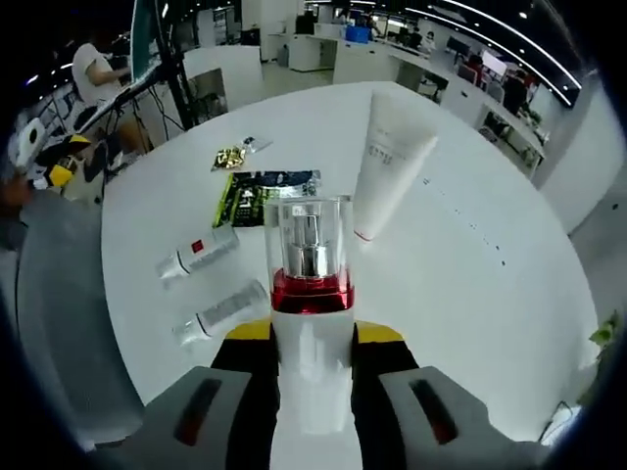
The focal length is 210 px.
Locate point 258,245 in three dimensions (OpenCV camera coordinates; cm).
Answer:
(-7.4, 1.8, 26.3)

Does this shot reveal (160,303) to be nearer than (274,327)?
No

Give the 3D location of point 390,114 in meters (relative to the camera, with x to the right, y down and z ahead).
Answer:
(0.057, -0.089, 0.131)

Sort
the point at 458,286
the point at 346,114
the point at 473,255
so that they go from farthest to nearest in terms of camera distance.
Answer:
the point at 346,114 → the point at 473,255 → the point at 458,286

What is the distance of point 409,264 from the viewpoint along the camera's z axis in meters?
0.259

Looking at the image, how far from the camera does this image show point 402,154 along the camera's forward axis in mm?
144

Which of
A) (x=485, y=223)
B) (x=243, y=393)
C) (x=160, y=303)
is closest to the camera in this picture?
(x=243, y=393)

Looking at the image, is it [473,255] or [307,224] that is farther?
[473,255]

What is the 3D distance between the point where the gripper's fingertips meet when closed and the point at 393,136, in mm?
138

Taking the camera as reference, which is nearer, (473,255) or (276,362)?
(276,362)

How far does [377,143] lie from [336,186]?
0.569ft

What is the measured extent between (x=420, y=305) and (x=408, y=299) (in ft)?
0.069

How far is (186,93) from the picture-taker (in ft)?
3.519

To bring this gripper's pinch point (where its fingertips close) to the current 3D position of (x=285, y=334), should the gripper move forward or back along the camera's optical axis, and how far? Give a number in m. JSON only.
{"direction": "back", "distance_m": 0.044}

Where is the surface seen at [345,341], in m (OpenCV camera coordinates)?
(0.014, 0.051, 0.085)

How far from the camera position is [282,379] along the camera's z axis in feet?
0.296

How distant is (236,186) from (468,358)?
1.443ft

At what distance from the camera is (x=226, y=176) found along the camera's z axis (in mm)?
329

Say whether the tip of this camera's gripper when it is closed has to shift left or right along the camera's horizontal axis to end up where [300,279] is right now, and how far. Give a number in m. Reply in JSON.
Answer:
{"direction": "left", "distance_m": 0.017}

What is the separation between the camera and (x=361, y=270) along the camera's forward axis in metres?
0.252

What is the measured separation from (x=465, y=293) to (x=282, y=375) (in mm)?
282

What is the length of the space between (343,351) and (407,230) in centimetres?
24.5

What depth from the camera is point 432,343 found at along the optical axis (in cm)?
20.1

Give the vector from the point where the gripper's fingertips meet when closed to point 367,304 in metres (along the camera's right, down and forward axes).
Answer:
(0.051, 0.031, 0.102)

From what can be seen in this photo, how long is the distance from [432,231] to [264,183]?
0.279 metres

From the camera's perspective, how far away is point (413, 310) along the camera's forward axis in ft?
0.739

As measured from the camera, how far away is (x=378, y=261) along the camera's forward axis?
26.0 centimetres
